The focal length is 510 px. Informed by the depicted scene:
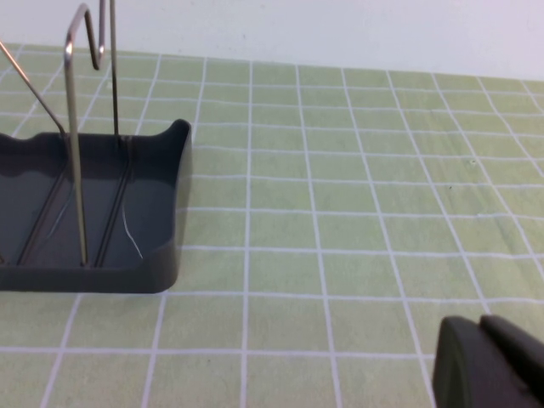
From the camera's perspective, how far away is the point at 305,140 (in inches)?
18.01

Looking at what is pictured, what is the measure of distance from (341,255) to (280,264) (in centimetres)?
4.5

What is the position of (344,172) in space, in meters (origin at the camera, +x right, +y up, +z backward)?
(0.062, 0.035, -0.427)

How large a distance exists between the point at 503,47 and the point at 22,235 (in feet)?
1.660

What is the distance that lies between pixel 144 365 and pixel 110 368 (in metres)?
0.018

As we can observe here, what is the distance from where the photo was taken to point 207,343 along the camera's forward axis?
0.295 meters

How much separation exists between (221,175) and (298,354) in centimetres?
16.9

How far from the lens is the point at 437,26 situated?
0.542 m

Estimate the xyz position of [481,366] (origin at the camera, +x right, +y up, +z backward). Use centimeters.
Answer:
(3.7, -2.7, -9.1)

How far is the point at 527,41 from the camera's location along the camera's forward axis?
55.6cm

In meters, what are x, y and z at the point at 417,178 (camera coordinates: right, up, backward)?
(0.123, 0.030, -0.431)

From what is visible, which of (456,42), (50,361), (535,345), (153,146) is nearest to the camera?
(535,345)

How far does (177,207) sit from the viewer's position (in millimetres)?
334

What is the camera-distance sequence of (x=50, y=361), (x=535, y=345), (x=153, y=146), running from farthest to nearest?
(x=153, y=146) → (x=50, y=361) → (x=535, y=345)

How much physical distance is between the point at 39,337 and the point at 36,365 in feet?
0.057

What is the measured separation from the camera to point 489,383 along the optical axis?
0.086 m

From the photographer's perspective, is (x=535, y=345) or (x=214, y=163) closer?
(x=535, y=345)

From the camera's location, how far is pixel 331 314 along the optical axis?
31.9 cm

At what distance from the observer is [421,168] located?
44.2 cm

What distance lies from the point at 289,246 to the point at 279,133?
140mm

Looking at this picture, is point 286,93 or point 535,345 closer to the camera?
point 535,345

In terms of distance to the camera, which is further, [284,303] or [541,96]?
[541,96]

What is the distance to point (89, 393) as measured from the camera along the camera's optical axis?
0.877 feet
